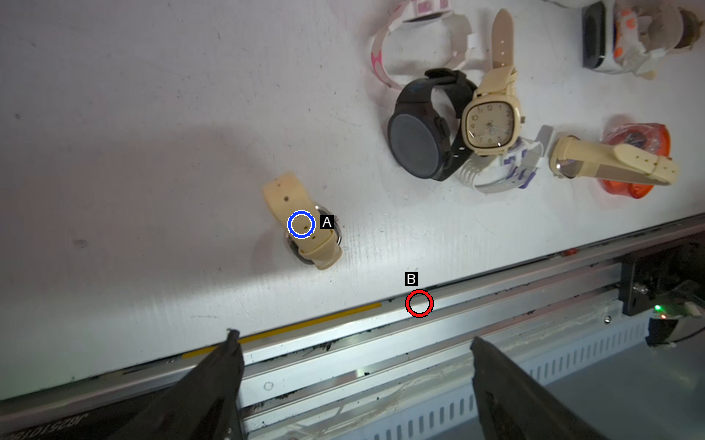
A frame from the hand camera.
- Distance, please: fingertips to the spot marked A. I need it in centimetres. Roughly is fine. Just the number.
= 5
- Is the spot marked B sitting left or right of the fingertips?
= right
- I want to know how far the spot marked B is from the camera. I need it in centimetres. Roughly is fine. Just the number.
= 21
